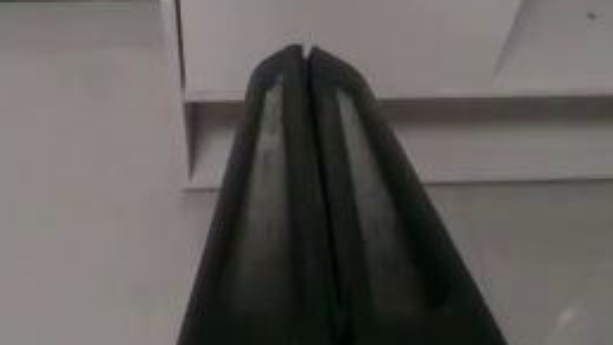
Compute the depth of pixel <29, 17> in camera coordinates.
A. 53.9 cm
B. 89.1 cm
B. 89.1 cm
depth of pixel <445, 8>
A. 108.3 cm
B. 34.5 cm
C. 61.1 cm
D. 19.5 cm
C. 61.1 cm
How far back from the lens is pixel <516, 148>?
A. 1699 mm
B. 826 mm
B. 826 mm
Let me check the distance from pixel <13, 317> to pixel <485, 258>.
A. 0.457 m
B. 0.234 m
A. 0.457 m
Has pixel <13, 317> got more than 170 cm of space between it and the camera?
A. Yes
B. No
B. No
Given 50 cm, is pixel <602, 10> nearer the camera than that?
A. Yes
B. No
B. No
